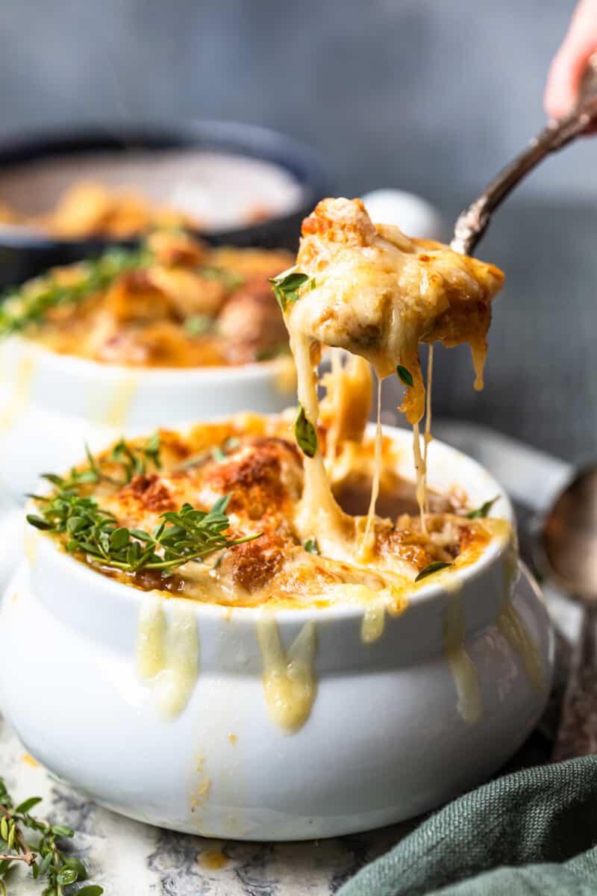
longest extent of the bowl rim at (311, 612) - 11 cm
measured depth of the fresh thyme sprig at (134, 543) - 44 cm
